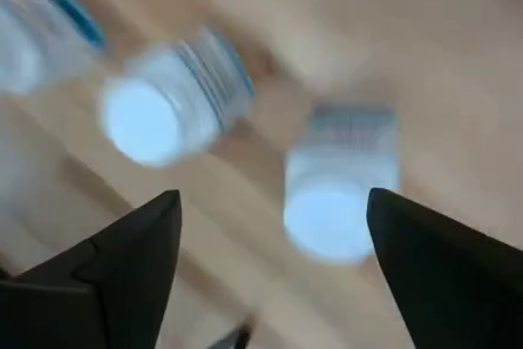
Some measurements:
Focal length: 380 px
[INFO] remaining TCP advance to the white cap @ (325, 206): 35 millimeters
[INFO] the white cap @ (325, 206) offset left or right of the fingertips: Right 24 millimeters
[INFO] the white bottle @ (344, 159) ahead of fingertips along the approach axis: 48 millimeters
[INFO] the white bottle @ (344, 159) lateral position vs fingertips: Right 33 millimeters
